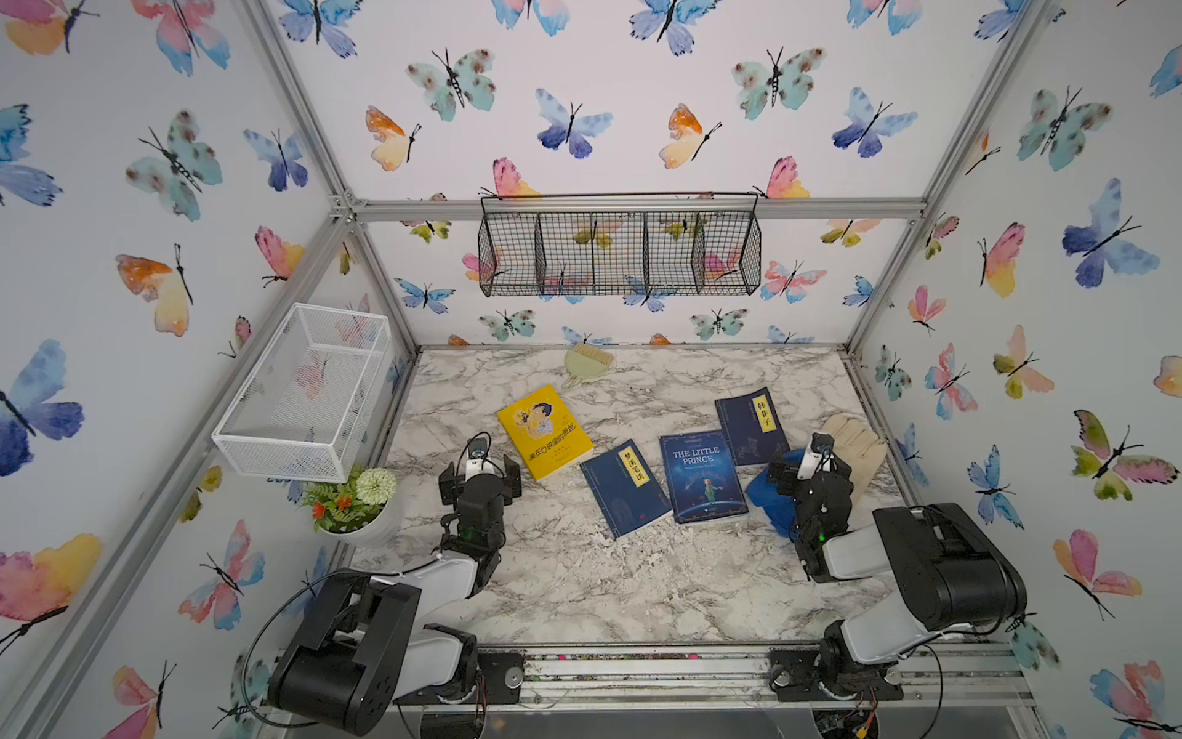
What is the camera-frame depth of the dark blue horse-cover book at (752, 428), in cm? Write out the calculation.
Actual size ≈ 12.7 cm
Edge pixels: (725, 437), (778, 419)
Size in pixels = √((778 − 725)² + (437 − 419)²) = 56 px
Focal length ≈ 460 px
Distance from the camera = focal length × actual size ÷ size in pixels = 460 × 12.7 ÷ 56 = 104.3 cm
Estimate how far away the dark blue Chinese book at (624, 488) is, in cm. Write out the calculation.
Actual size ≈ 12.5 cm
Edge pixels: (597, 502), (651, 475)
Size in pixels = √((651 − 597)² + (502 − 475)²) = 60 px
Distance from the camera = focal length × actual size ÷ size in pixels = 460 × 12.5 ÷ 60 = 95.8 cm
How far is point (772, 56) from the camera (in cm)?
77.2
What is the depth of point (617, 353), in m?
1.227
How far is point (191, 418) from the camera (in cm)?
60.0
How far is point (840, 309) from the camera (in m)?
1.176
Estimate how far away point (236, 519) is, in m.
0.717
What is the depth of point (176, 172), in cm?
62.3
